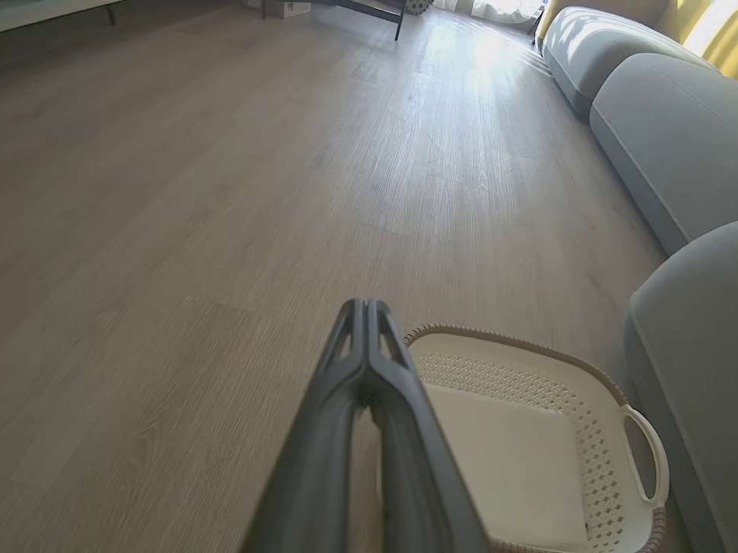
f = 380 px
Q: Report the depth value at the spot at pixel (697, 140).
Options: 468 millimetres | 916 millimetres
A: 916 millimetres
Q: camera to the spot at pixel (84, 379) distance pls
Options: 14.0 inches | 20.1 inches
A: 20.1 inches
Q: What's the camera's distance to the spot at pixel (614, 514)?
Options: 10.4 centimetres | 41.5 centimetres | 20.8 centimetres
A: 41.5 centimetres
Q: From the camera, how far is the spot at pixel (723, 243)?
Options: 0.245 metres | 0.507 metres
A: 0.507 metres
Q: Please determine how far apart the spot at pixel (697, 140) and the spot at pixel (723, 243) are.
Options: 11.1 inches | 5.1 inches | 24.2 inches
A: 24.2 inches
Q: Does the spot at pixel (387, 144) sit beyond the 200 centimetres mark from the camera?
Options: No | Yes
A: No
